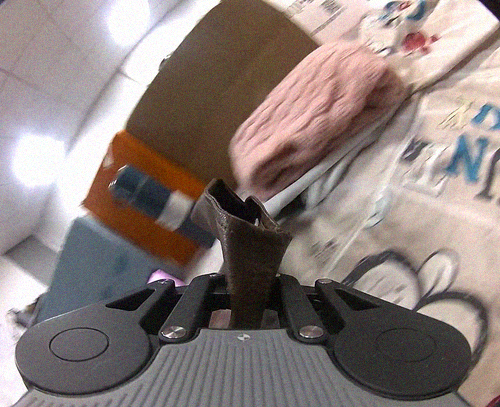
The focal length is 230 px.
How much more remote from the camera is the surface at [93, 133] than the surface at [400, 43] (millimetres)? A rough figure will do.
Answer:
3089
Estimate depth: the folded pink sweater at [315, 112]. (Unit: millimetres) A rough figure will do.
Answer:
206
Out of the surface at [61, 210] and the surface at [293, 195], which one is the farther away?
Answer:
surface at [61, 210]
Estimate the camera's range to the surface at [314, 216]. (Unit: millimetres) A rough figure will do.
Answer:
237
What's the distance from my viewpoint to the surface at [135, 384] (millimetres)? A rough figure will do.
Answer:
35
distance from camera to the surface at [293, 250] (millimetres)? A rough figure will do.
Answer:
237
